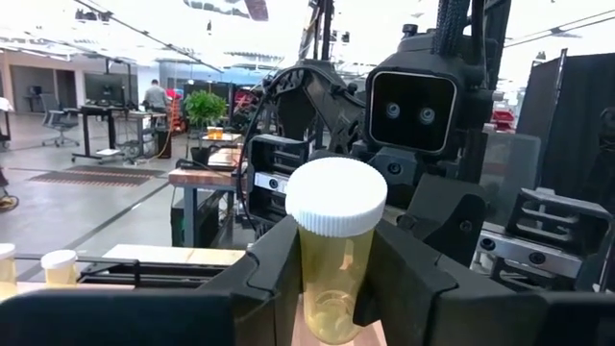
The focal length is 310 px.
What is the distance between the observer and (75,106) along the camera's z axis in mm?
4747

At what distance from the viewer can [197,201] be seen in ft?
5.668

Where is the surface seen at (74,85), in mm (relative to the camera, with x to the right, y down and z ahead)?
(-3587, -1380, 4697)

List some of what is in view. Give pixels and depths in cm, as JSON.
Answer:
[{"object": "yellow bottle", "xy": [335, 259], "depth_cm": 8.8}]

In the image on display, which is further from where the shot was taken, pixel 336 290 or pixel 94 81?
pixel 94 81

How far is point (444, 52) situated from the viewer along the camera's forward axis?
170 mm

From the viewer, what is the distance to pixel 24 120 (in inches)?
184.18

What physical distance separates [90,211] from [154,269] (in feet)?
9.299

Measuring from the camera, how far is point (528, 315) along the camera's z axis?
0.039 m

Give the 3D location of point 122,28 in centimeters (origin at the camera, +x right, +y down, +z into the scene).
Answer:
(-273.7, -215.3, 450.6)

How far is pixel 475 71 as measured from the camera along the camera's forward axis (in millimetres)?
166

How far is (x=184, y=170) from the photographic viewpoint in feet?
5.432

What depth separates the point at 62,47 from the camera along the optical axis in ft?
15.040

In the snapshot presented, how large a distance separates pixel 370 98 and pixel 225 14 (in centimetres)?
506.2

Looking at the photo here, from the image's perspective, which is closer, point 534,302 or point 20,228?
point 534,302

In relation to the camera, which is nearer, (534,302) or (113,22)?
(534,302)

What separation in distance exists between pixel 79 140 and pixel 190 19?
2490 millimetres

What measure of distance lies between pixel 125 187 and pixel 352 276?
407.0cm
